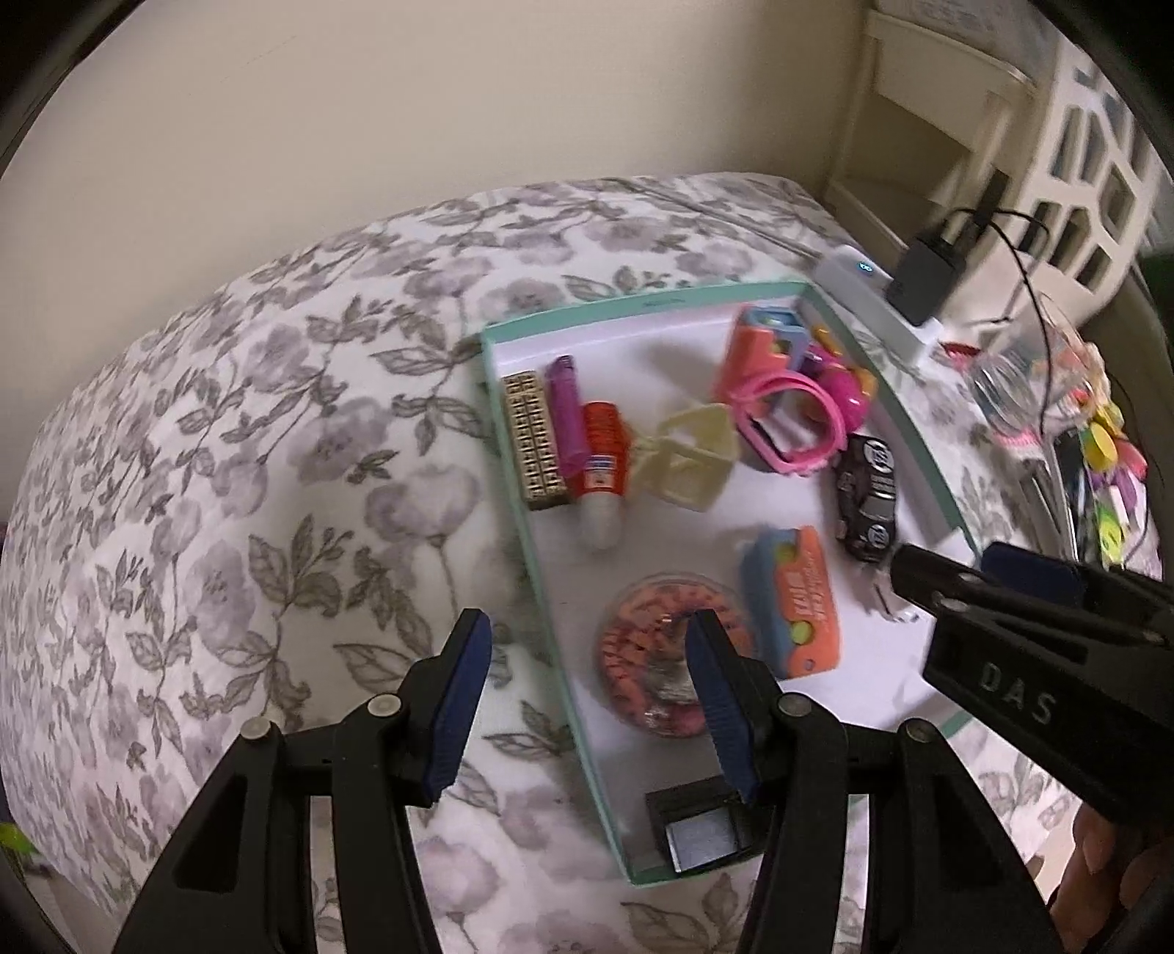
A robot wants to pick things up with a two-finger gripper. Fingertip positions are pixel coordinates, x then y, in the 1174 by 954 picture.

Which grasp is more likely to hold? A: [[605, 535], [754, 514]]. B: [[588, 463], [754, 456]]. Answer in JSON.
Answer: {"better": "B", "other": "slips"}

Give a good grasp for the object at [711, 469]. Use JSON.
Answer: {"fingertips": [[598, 472], [742, 462]]}

